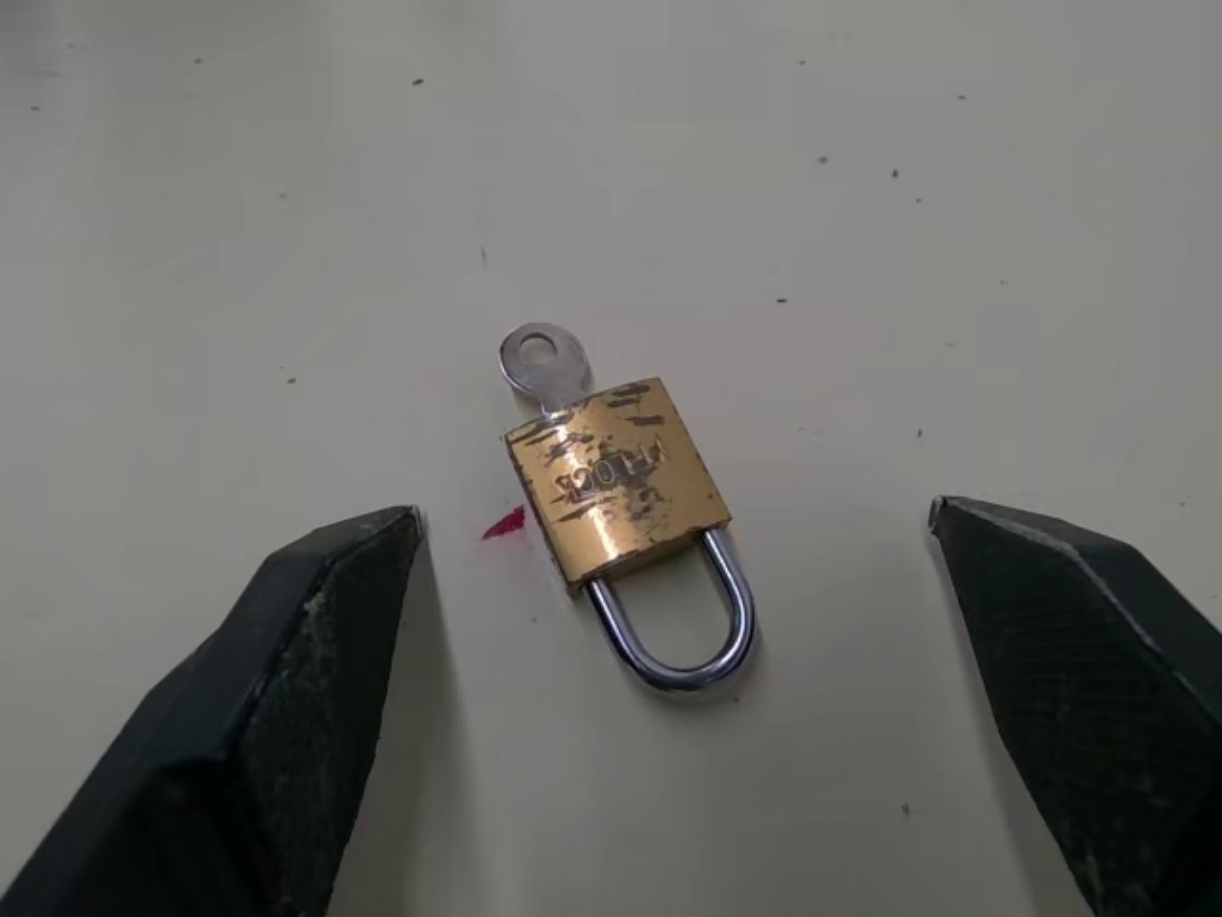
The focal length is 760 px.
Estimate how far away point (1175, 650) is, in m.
0.062
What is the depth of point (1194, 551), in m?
0.107
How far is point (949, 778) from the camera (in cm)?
9.3
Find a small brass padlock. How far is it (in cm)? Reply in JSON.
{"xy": [621, 491], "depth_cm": 9.8}
